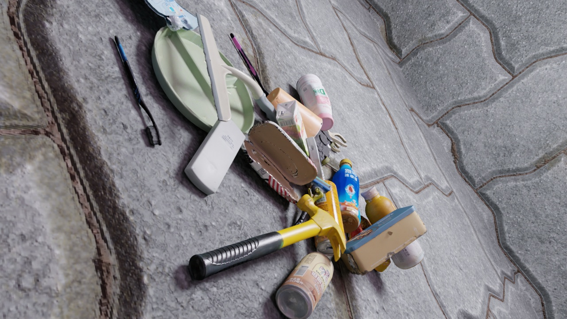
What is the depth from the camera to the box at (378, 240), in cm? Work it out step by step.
Edges: (345, 265), (419, 216)
Actual size across the line of sight ≈ 17.6 cm
Size in pixels = √((419 - 345)² + (265 - 216)²) = 89 px
Focal length ≈ 410 px
Distance = focal length · actual size / size in pixels = 410 · 17.6 / 89 = 81.1 cm
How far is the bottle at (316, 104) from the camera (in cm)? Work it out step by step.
Edges: (303, 75), (329, 129)
Actual size across the line of sight ≈ 14.9 cm
Size in pixels = √((329 - 303)² + (129 - 75)²) = 60 px
Distance = focal length · actual size / size in pixels = 410 · 14.9 / 60 = 101.8 cm
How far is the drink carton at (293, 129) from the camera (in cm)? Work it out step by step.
Edges: (293, 100), (308, 156)
Actual size across the line of sight ≈ 11.9 cm
Size in pixels = √((308 - 293)² + (156 - 100)²) = 58 px
Distance = focal length · actual size / size in pixels = 410 · 11.9 / 58 = 84.1 cm
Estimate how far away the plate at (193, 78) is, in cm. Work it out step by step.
Edges: (156, 33), (247, 132)
Actual size across the line of sight ≈ 23.9 cm
Size in pixels = √((247 - 156)² + (132 - 33)²) = 134 px
Distance = focal length · actual size / size in pixels = 410 · 23.9 / 134 = 73.1 cm
